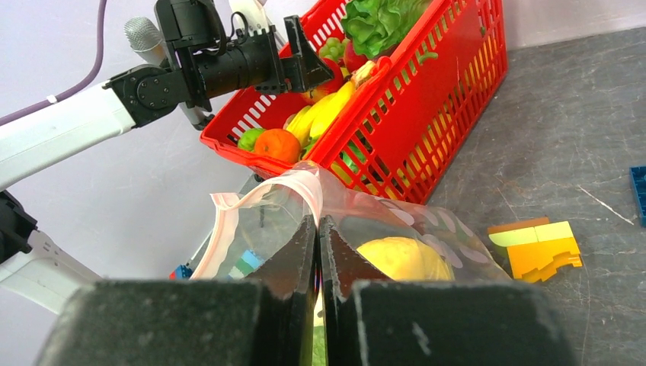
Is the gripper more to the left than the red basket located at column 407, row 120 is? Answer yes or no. Yes
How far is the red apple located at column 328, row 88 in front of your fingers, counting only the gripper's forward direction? 389 mm
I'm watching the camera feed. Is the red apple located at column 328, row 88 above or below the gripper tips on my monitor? Above
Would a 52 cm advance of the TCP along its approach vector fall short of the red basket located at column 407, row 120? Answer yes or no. No
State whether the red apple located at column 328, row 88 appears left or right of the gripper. Right
